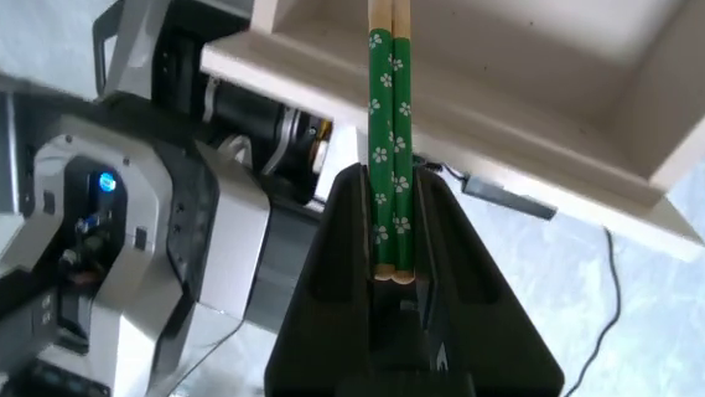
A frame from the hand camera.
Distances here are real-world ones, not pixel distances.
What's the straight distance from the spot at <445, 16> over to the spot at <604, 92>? 6.6 inches
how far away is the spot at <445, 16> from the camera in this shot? 14.9 inches
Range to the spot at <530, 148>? 11.9 inches
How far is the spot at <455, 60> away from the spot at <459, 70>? 0.4 inches
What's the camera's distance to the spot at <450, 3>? 14.7 inches
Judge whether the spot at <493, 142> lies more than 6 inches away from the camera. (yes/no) yes
